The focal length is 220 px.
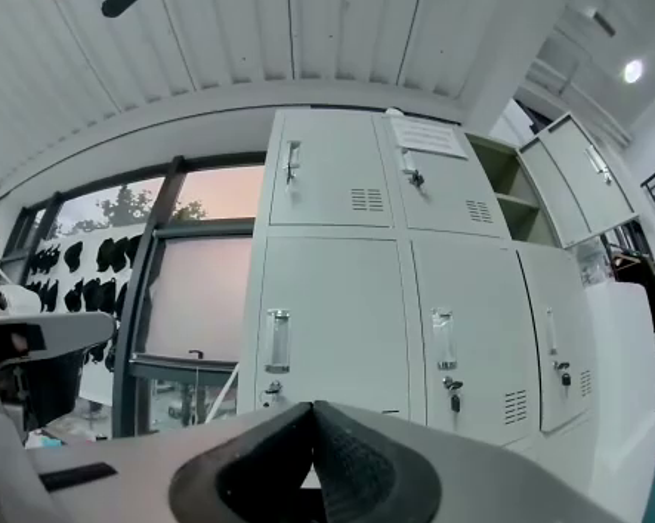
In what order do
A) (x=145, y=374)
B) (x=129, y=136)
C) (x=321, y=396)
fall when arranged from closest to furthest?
(x=321, y=396) < (x=145, y=374) < (x=129, y=136)

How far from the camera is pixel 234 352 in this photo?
1.017m

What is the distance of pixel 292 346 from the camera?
1.157ft

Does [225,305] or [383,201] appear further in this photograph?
[225,305]

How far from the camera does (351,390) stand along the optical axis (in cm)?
32.5

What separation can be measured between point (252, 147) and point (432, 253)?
5.328 feet

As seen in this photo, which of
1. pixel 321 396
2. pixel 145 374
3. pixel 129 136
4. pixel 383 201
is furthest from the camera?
pixel 129 136

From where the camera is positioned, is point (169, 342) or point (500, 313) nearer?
point (500, 313)

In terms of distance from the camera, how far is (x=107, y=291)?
1090 millimetres

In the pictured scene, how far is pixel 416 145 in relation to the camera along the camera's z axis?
59.7 centimetres

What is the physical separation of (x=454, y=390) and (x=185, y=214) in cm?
176.3

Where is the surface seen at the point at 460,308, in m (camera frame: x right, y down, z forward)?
(0.262, 0.085, 0.397)

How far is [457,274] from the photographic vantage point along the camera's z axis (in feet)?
1.413

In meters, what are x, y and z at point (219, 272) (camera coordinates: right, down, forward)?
(-0.625, 0.054, 1.210)

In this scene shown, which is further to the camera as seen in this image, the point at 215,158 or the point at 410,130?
the point at 215,158

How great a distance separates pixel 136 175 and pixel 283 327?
85.92 inches

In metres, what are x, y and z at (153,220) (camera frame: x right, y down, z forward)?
(-1.148, -0.304, 1.247)

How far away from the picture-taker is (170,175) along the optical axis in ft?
4.742

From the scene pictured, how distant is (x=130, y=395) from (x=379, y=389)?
1.385m

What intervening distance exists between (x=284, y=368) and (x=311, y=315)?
10.2 centimetres

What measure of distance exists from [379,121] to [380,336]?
0.626 metres

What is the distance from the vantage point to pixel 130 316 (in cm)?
96.4

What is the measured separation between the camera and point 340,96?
4.589 feet
